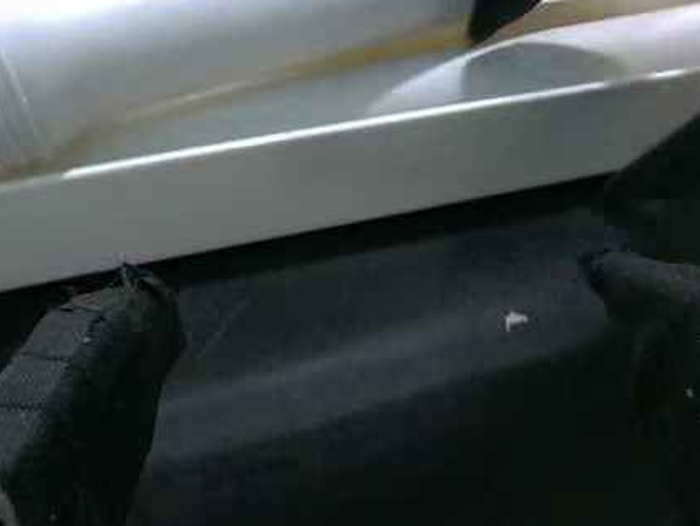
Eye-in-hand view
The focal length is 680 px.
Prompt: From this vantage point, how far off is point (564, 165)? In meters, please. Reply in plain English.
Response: Point (564, 165) is at a depth of 0.210 meters.

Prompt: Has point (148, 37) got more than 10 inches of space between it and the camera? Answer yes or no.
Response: No

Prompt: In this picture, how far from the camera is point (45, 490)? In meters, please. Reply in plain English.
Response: The camera sees point (45, 490) at a depth of 0.066 meters.

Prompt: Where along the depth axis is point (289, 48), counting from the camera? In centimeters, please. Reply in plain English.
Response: The estimated depth of point (289, 48) from the camera is 18.0 centimeters.

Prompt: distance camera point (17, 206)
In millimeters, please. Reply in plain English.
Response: The z-distance from the camera to point (17, 206) is 157 millimeters.

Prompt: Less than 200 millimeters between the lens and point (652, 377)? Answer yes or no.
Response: Yes

